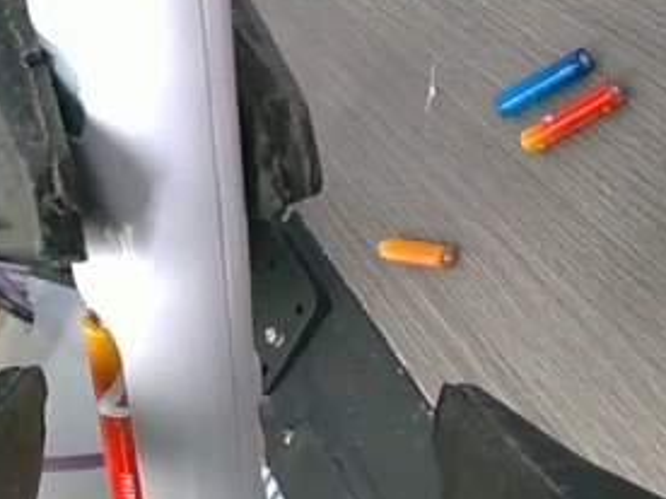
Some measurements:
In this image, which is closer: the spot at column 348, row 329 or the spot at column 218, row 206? The spot at column 218, row 206
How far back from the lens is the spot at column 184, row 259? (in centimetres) 12.0 centimetres
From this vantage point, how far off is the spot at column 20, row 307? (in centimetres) 80.9 centimetres
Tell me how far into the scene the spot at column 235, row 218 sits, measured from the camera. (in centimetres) 12.0 centimetres
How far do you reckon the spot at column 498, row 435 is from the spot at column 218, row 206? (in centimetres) 4.4 centimetres
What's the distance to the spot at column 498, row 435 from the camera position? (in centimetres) 11.4 centimetres
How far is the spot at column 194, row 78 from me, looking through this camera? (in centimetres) 11.0 centimetres
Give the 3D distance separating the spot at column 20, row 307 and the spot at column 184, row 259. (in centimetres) 73.7 centimetres
